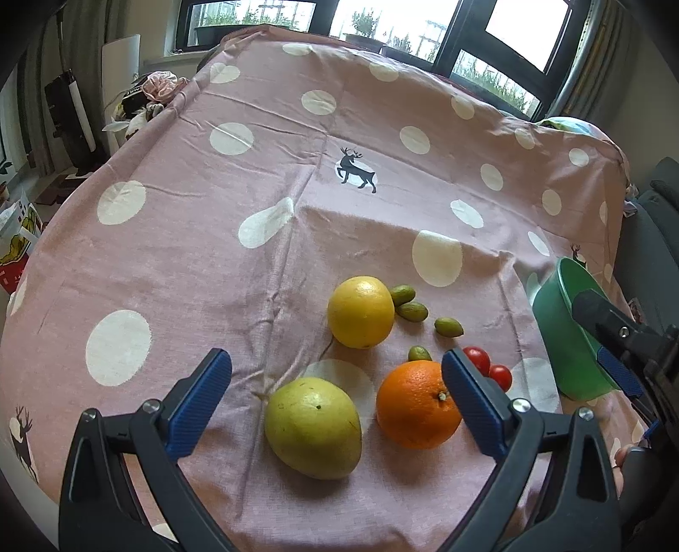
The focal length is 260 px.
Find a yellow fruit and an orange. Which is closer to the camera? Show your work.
Yellow fruit: at (361, 305), depth: about 17.7 cm
Orange: at (418, 415), depth: about 13.3 cm
Compare the depths: 13.3 < 17.7
Answer: orange
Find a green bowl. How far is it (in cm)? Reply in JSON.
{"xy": [559, 292], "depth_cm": 21.0}
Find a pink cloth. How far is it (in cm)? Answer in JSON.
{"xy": [220, 230], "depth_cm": 24.6}
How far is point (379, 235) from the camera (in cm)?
26.4
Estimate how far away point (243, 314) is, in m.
0.176
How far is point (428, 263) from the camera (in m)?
0.272
